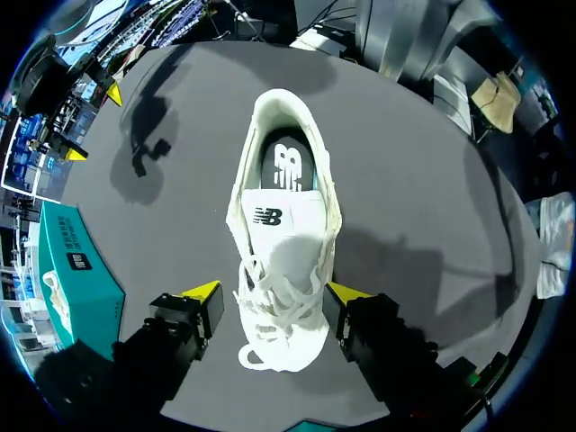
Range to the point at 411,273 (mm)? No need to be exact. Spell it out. Two hundred five millimetres.
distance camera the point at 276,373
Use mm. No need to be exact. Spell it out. Two hundred six millimetres.
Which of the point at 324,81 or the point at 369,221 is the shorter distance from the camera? The point at 369,221.
